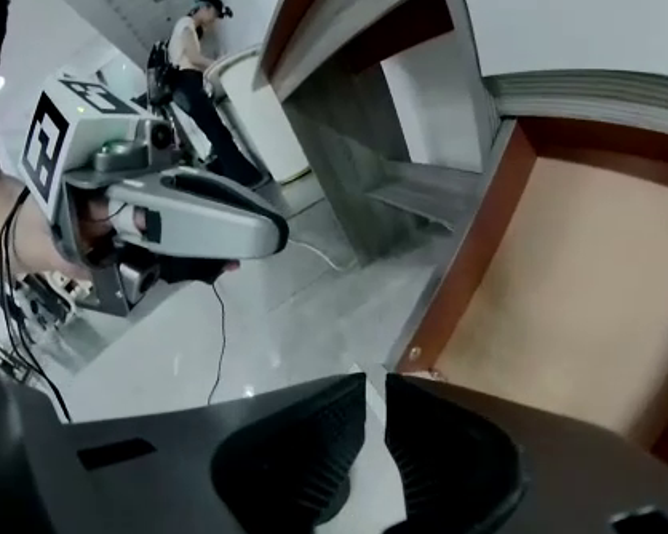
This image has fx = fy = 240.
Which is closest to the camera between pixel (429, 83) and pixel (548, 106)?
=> pixel (548, 106)
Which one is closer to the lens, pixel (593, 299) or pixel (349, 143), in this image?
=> pixel (593, 299)
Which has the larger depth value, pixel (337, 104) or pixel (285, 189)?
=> pixel (285, 189)
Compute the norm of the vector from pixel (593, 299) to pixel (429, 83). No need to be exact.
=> 29 inches
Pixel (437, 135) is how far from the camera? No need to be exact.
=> 26 inches
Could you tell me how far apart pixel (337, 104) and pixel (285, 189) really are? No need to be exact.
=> 31 inches
